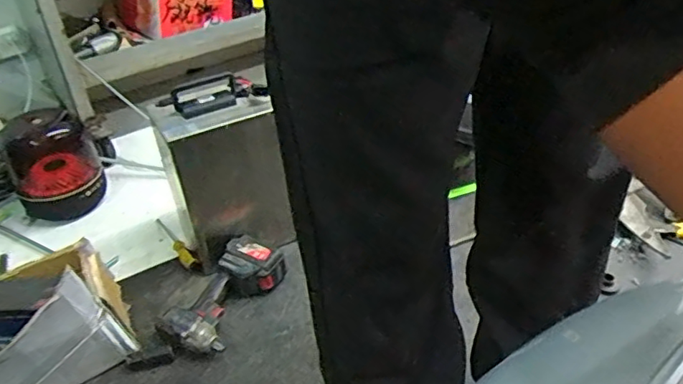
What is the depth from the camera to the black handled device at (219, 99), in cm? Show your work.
Edges: (158, 107), (251, 81)
Actual size across the view: about 18.9 cm
Size in the image = sqrt((251 - 158)^2 + (107 - 81)^2) = 97 px
Focal length: about 560 px
Depth = focal length * actual size / size in the image = 560 * 18.9 / 97 = 109.1 cm
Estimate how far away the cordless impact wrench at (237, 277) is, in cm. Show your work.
Edges: (268, 246), (178, 348)
Actual size across the view: about 26.3 cm
Size in the image = sqrt((268 - 178)^2 + (348 - 246)^2) = 136 px
Depth = focal length * actual size / size in the image = 560 * 26.3 / 136 = 108.3 cm
